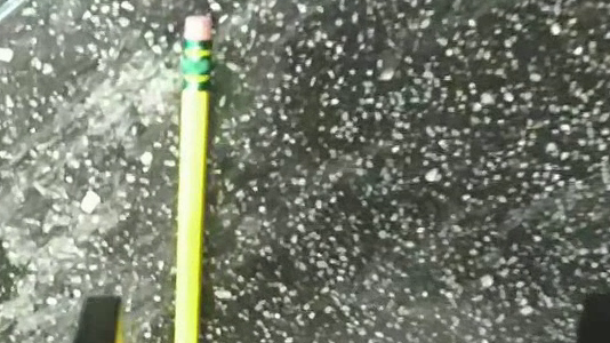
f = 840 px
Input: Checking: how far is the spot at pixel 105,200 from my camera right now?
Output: about 24.2 cm
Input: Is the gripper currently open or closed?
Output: The gripper is open.
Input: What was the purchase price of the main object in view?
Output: That cannot be determined from the photo.
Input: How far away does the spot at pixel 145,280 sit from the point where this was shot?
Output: about 25.2 cm
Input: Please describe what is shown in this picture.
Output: A yellow pencil with a pink eraser and a green and yellow band lies on a dark surface with white speckles, with dark gripper fingers visible at the lower edges.
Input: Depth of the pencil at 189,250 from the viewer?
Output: about 24.6 cm
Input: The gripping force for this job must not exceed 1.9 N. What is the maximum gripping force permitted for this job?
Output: The maximum permitted gripping force is 1.9 N.
